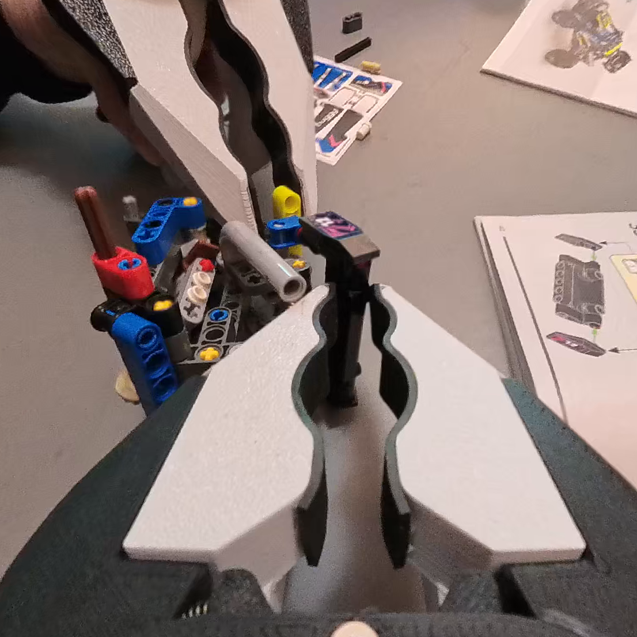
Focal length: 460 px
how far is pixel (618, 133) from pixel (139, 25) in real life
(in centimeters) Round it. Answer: Around 24cm.
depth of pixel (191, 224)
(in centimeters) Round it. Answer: I'd estimate 16cm.
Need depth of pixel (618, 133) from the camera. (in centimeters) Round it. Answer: The depth is 25cm.
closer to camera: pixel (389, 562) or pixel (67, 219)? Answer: Pixel (389, 562) is nearer the lens.
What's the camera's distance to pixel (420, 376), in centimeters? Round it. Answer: Around 9cm.
